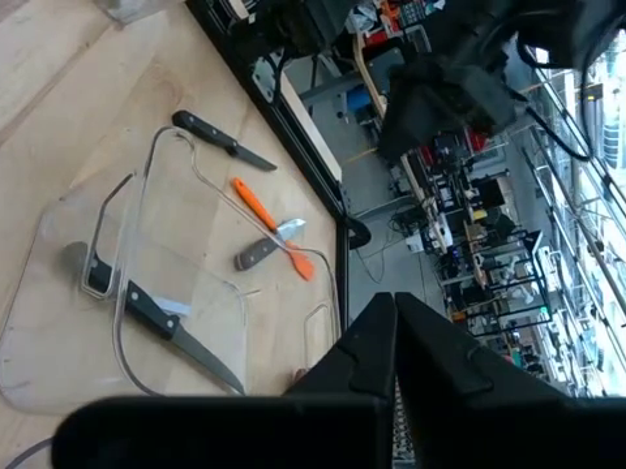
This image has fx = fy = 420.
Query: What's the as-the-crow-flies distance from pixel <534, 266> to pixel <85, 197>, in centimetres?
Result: 451.6 cm
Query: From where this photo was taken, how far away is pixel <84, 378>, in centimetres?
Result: 29.1 cm
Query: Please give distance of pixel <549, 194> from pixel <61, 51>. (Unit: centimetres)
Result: 512.4 cm
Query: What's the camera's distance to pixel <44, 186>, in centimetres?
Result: 30.6 cm
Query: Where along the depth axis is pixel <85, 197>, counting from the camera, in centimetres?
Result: 33.3 cm
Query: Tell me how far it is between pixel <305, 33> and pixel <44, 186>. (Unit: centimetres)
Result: 37.4 cm
